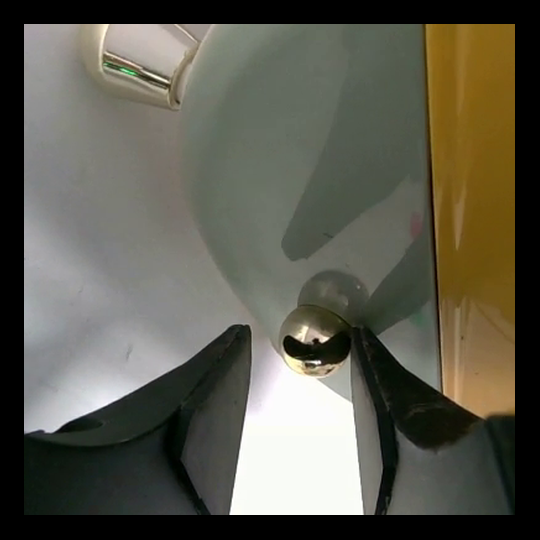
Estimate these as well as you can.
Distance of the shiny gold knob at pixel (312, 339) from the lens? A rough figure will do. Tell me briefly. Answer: 0.14 m from the camera.
